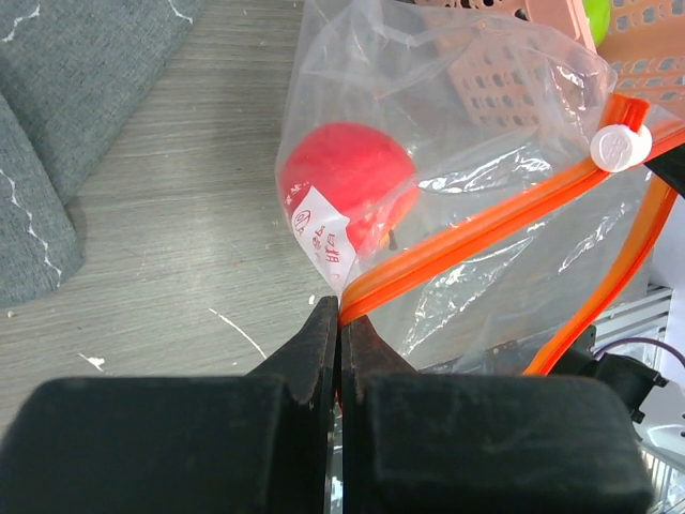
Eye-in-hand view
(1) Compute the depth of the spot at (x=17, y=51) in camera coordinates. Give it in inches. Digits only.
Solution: 10.5
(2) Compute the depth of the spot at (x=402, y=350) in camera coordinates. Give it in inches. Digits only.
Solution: 19.0
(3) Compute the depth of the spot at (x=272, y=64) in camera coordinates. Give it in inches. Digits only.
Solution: 13.6
